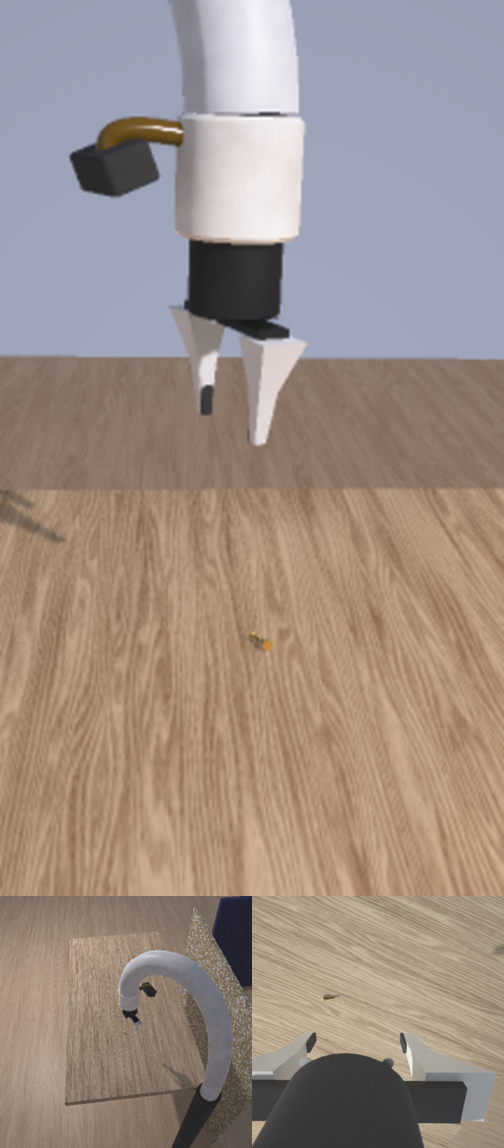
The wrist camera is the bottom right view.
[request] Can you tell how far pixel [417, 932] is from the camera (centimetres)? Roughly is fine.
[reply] approx. 26 centimetres
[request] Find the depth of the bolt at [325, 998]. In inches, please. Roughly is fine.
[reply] approx. 11 inches
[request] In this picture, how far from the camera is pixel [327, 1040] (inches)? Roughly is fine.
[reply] approx. 12 inches
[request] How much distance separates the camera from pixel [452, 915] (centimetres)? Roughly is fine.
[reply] approx. 25 centimetres
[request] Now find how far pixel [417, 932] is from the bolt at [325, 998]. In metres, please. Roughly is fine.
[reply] approx. 0.14 metres
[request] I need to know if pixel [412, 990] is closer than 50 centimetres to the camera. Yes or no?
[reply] yes
